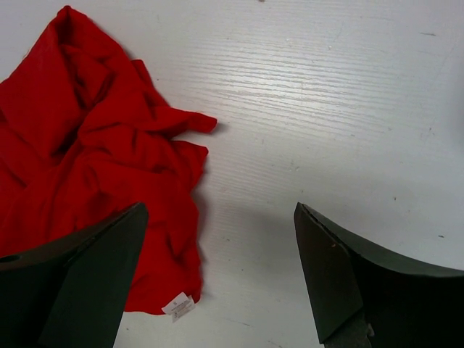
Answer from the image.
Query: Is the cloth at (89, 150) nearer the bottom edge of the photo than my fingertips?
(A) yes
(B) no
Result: B
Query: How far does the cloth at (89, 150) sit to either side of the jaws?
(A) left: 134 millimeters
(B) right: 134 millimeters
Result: A
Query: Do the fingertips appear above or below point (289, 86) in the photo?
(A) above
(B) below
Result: B
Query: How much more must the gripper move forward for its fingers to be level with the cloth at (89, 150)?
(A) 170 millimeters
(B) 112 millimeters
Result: B
